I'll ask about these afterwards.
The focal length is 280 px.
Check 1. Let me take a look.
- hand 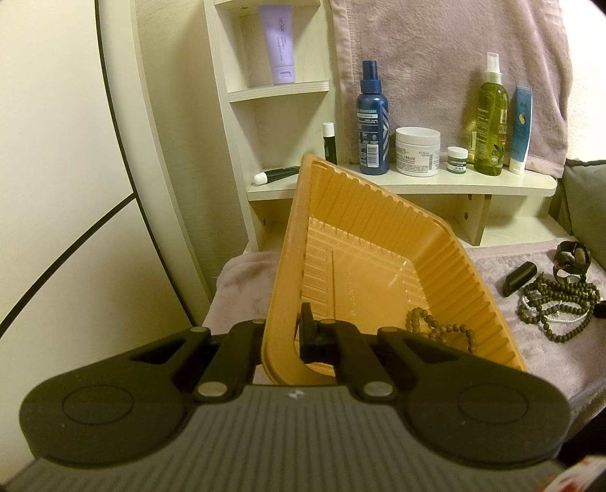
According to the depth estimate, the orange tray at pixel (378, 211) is 32.9 cm from the camera.
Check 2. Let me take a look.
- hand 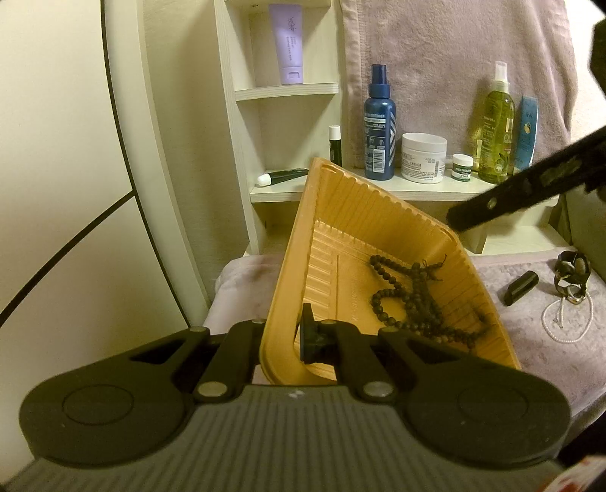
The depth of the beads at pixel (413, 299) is 27.3 cm.
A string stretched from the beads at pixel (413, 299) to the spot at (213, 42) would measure 43.5 cm.
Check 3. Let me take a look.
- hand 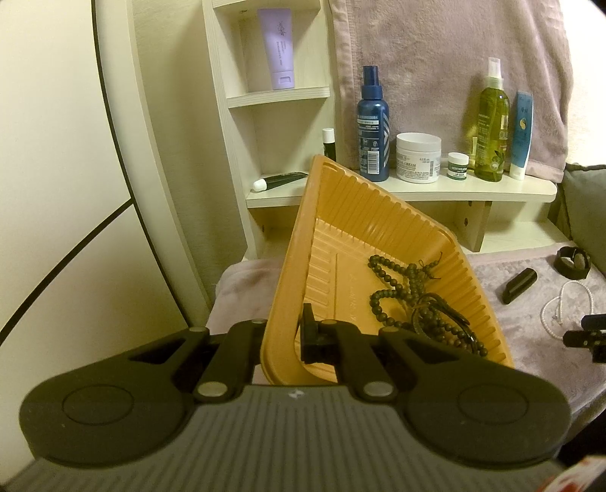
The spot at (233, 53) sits 29.8 cm from the camera.
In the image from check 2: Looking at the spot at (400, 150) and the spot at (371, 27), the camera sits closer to the spot at (371, 27).
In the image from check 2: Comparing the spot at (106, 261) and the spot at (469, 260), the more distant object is the spot at (106, 261).
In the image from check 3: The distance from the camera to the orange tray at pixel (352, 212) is 32.5 cm.
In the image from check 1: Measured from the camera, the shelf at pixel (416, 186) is 33.1 cm away.
